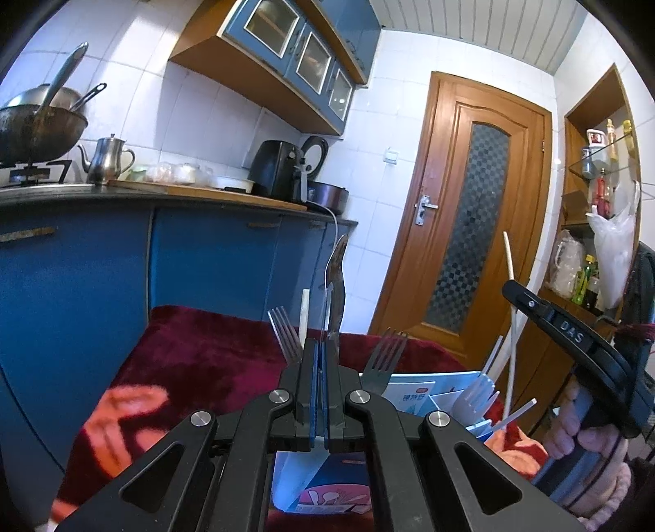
I'd like to know the distance between the surface at (429,147) and the surface at (446,260).
~0.67 metres
Estimate the distance between the camera and the surface at (365,123).
~1.37 metres
Measure how much further back the surface at (360,177) is relative to the surface at (299,277).
~0.36 metres
Estimate the camera's range to the surface at (192,199).
~0.45 metres
How far off is the surface at (290,297) from whoever took this picture?
~1.07 metres
Give me the depth of the surface at (429,147).
~1.23 metres
